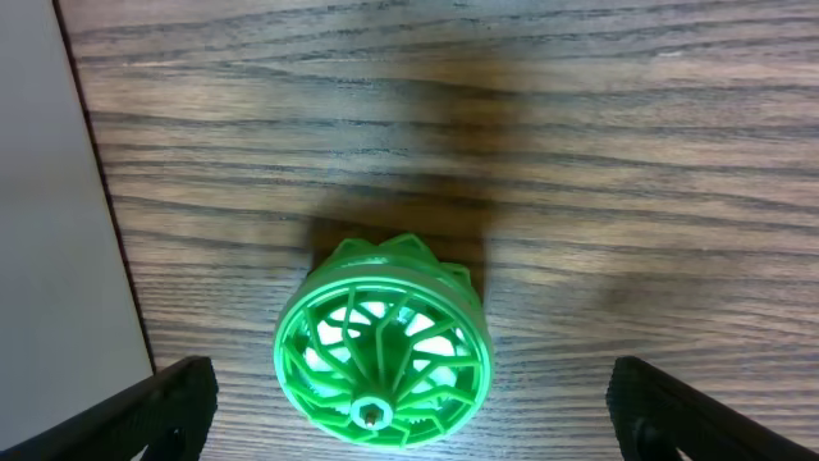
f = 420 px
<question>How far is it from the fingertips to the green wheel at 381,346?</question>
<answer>13 millimeters.</answer>
